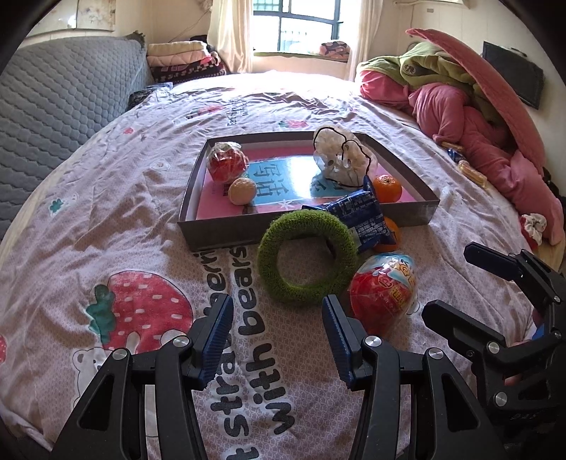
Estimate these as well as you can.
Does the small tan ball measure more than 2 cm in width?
Yes
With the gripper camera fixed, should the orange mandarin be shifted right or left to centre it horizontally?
left
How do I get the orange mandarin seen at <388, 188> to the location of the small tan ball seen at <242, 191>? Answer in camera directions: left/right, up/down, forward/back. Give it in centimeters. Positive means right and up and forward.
(-17.1, -0.8, 0.2)
